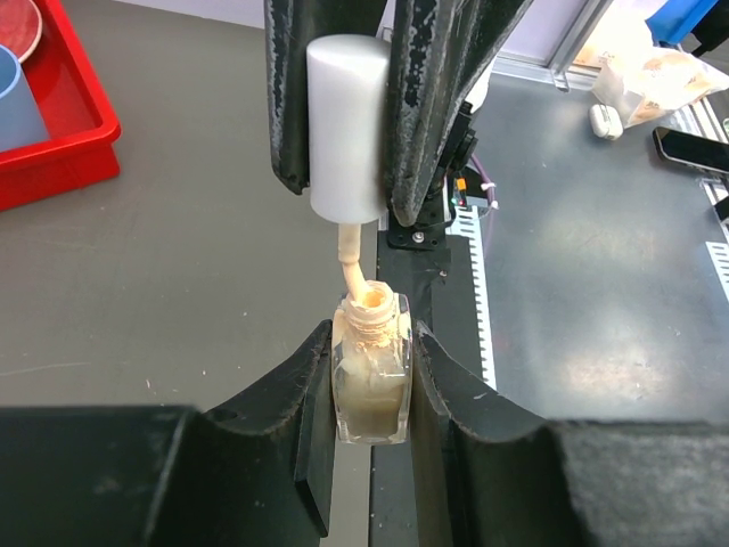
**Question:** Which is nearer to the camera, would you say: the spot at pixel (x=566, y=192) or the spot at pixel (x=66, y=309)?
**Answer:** spot at pixel (x=66, y=309)

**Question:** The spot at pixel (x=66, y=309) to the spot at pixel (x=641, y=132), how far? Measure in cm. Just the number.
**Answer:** 82.7

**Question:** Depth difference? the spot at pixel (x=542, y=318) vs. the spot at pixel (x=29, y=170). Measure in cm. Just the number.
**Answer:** 8.9

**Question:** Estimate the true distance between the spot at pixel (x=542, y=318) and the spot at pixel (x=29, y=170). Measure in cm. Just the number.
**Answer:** 55.6

